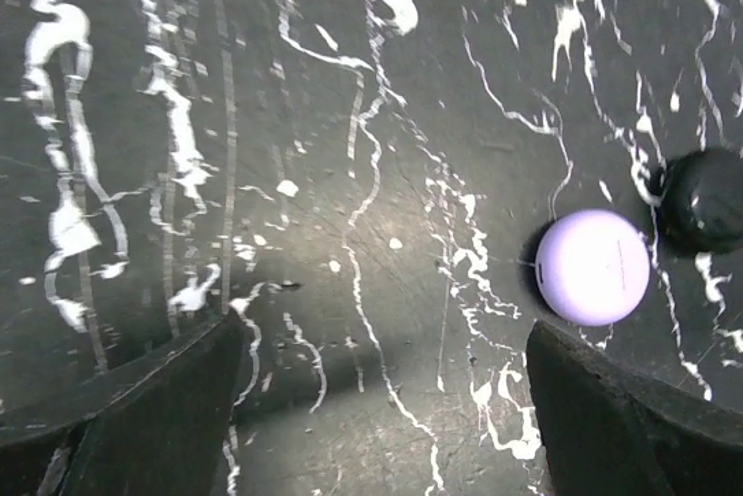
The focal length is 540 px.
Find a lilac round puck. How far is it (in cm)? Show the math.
Location: (591, 259)
Edge pixels: (592, 210), (592, 325)
Apparent span = 325 − 210 = 115 px
Actual span ≈ 4.8 cm
Distance from the camera = focal length × actual span / apparent span = 540 × 4.8 / 115 = 22.5 cm
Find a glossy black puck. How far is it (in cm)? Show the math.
Location: (713, 207)
Edge pixels: (712, 148), (712, 251)
Apparent span = 251 − 148 = 103 px
Actual span ≈ 4.6 cm
Distance from the camera = focal length × actual span / apparent span = 540 × 4.6 / 103 = 24.1 cm
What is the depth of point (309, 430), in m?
0.211
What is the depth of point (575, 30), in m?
0.246
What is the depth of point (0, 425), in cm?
7.4
